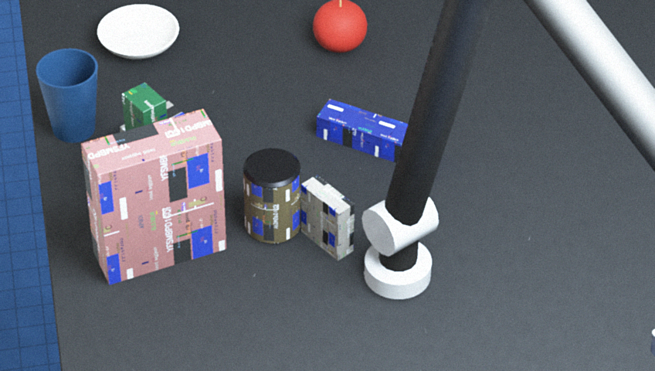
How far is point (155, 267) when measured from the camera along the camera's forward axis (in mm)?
2337

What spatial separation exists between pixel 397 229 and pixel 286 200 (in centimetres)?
17.3

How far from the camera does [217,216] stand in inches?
91.49

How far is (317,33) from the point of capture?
2632mm

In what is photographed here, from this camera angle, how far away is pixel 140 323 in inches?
89.62

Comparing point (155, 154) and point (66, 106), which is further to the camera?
point (66, 106)

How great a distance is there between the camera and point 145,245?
90.67 inches

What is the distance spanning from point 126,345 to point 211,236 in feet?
0.626

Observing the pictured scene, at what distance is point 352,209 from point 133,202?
28.1 cm

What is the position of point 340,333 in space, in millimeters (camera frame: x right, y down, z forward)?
(16, 185, 2267)

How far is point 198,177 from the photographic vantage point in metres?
2.263

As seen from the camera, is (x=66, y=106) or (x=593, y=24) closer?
(x=593, y=24)

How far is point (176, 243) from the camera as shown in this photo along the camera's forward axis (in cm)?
232.5

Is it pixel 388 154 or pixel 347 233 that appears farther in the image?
pixel 388 154

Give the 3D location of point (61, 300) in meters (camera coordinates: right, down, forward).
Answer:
(-0.338, 0.146, 2.304)

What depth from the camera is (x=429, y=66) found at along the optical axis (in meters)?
2.012

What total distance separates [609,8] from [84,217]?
2.881 feet
